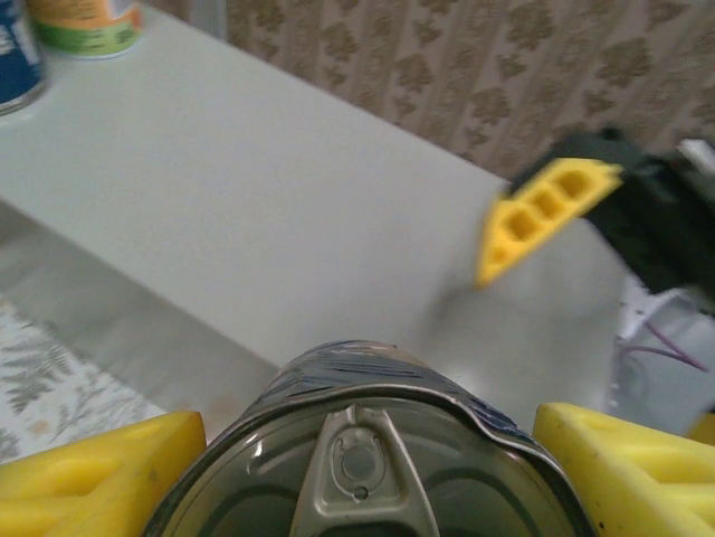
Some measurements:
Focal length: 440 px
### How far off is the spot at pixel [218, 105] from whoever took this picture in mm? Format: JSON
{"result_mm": 315}

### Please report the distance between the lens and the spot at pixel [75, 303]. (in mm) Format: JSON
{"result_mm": 334}

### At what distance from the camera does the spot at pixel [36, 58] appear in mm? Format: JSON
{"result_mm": 279}

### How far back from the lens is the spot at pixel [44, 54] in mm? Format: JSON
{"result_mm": 310}

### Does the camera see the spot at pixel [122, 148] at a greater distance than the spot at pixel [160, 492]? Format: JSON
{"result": true}

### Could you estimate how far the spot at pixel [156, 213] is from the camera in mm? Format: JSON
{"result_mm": 253}

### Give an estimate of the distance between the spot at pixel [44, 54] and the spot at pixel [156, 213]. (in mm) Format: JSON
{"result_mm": 173}

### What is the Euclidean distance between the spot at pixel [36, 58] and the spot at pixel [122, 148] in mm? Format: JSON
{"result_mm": 83}

